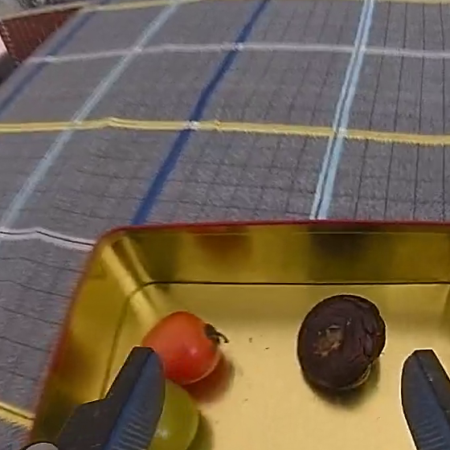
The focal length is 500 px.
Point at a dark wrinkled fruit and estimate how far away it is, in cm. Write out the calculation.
Pixel: (341, 341)
Opposite edges: (315, 389), (362, 297)
Size in pixels = sqrt((362 - 315)^2 + (389 - 297)^2) = 103 px
Physical size ≈ 4.5 cm
Distance from the camera = focal length * physical size / size in pixels = 500 * 4.5 / 103 = 21.8 cm
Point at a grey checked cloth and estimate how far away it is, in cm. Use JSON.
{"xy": [399, 87], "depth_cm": 35.2}
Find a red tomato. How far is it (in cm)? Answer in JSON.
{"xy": [184, 348], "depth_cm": 20.6}
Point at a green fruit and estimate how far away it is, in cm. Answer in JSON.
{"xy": [174, 424], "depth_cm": 18.5}
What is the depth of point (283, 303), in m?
0.245
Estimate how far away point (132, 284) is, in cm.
24.4
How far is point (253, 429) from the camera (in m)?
0.205
